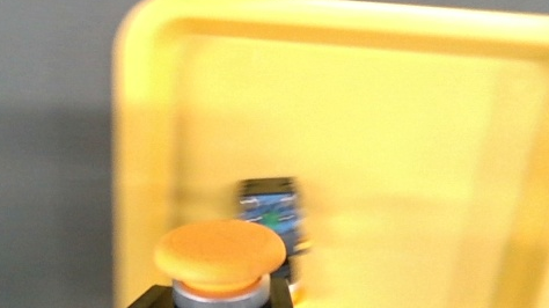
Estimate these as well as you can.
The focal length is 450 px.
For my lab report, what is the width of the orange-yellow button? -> 38 millimetres
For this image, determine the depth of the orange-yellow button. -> 130 millimetres
